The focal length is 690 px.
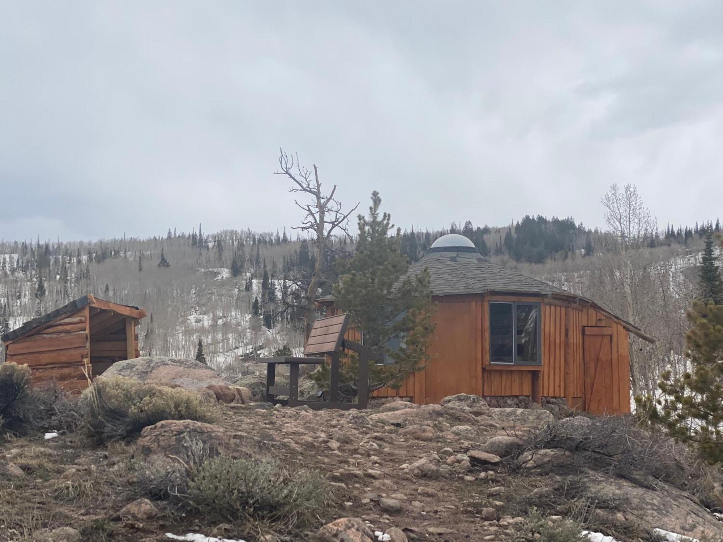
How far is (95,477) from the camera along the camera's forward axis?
4188 millimetres

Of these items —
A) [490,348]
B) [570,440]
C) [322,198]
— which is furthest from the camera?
[322,198]

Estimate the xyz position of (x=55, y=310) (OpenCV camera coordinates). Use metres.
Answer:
(-4.68, 0.61, 10.56)

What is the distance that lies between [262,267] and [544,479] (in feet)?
227

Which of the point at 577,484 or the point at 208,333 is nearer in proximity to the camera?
the point at 577,484

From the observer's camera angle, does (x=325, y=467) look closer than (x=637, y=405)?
Yes

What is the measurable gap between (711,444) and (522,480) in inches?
136

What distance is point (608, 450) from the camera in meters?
5.13

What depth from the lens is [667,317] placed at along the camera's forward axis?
96.5 ft

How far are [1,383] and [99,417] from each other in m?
1.21

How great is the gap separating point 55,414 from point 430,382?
9888 mm

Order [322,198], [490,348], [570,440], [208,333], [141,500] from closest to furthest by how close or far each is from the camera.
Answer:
[141,500] < [570,440] < [490,348] < [322,198] < [208,333]

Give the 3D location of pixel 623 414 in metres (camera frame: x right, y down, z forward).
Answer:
(3.27, 1.80, 8.62)

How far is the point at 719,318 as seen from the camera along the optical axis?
782 centimetres

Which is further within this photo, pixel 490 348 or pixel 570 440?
pixel 490 348

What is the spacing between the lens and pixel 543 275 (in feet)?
177

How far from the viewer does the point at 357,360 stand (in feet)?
42.0

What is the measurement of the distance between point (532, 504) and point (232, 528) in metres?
1.94

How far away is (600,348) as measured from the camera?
623 inches

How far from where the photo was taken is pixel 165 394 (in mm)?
5383

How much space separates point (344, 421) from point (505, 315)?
28.9 feet

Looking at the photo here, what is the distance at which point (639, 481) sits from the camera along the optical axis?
4762mm

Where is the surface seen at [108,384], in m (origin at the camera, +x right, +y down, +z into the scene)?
(-2.09, 0.94, 5.69)
